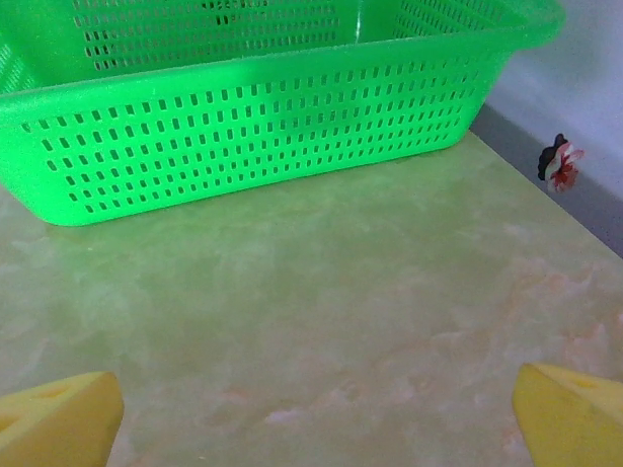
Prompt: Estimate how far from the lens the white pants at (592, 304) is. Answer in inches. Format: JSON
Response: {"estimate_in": null}

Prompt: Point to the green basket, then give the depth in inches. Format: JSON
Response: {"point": [256, 132], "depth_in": 8.6}

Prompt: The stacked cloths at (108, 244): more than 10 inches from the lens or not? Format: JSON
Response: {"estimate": null}

